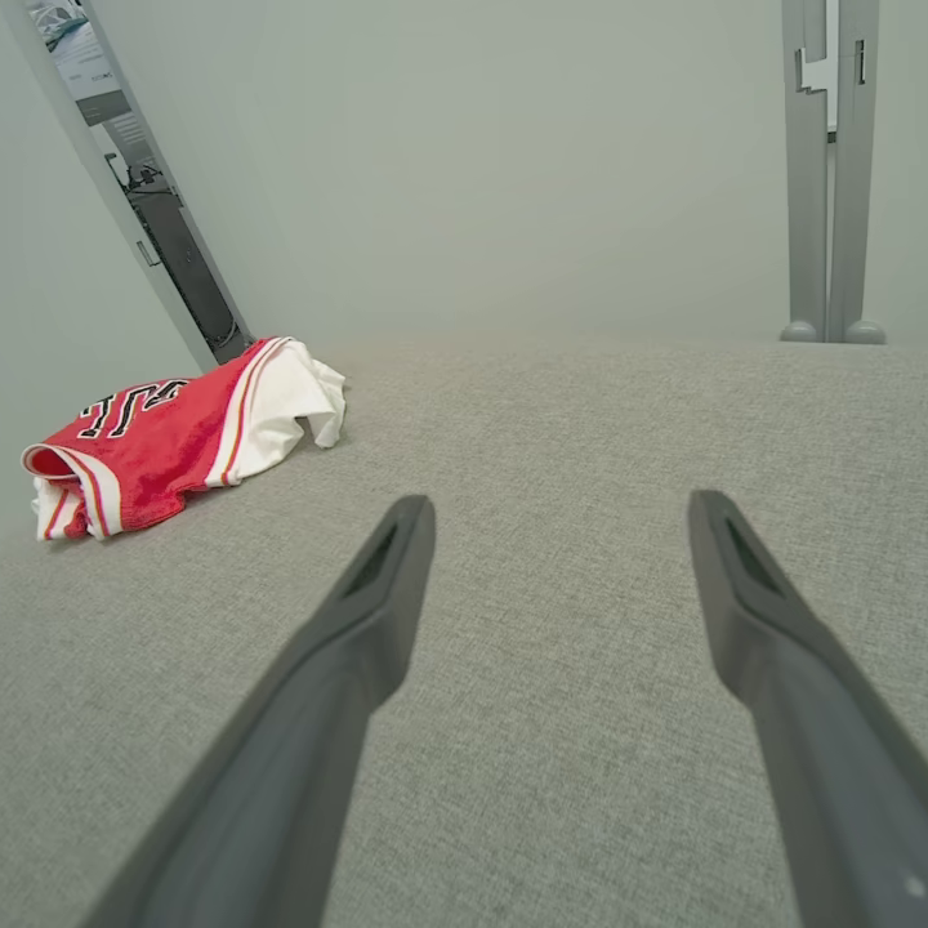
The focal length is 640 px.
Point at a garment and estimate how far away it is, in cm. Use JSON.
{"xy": [168, 440], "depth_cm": 42.3}
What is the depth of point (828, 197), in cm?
62.4
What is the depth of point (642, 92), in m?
0.649
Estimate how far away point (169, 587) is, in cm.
32.8
